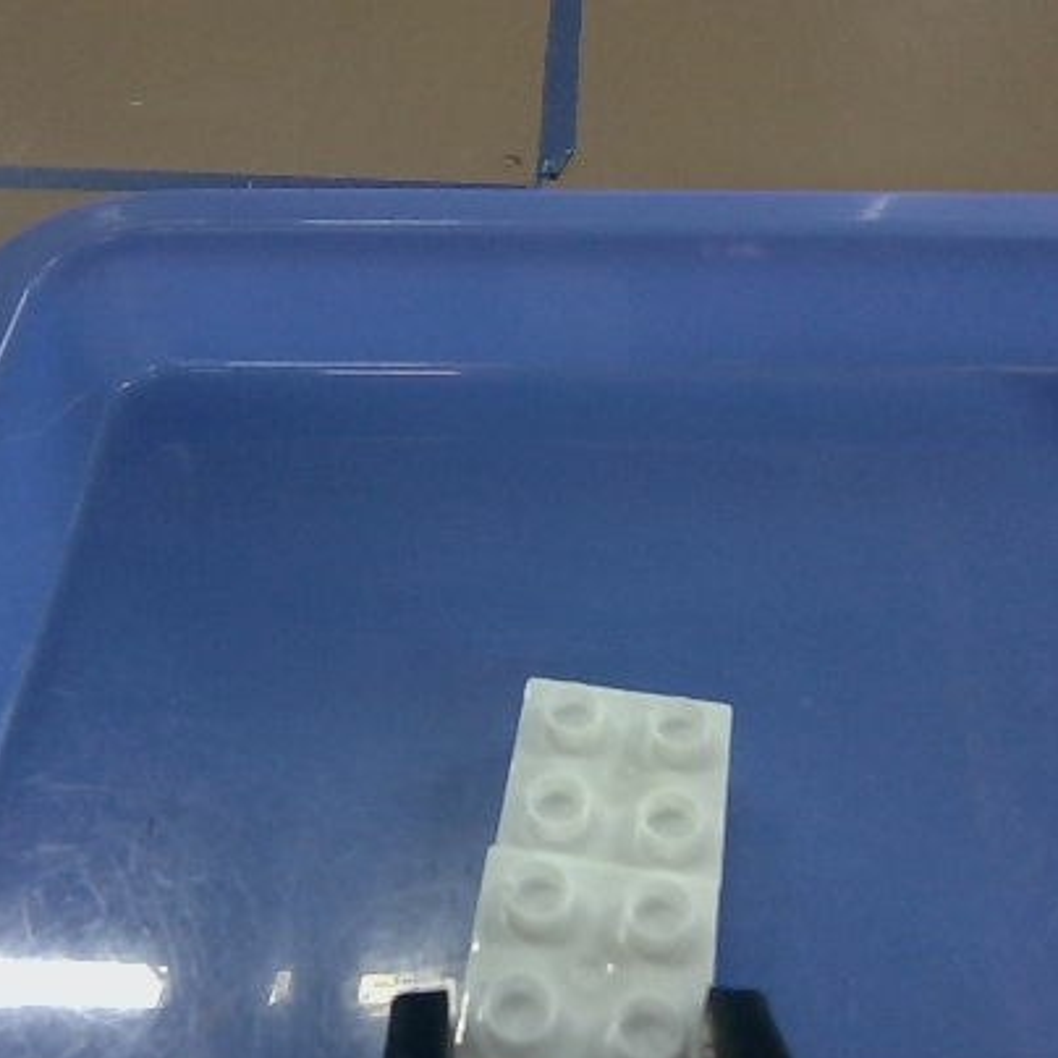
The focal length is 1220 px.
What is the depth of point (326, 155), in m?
0.330
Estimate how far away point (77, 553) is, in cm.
23.8
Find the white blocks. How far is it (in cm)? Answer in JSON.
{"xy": [603, 889], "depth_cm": 16.5}
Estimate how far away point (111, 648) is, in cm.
22.3
